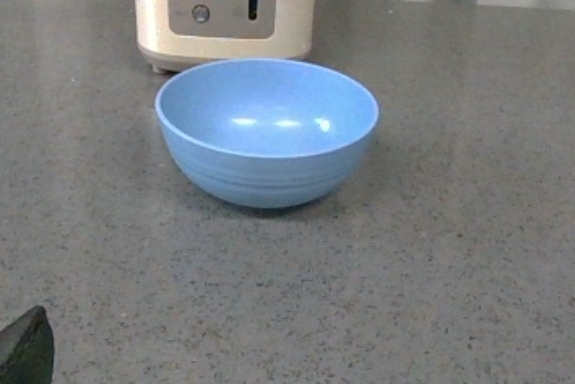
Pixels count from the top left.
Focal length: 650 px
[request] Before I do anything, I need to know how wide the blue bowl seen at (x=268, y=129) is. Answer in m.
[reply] 0.12 m
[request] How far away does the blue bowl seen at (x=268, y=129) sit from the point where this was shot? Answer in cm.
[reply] 45 cm
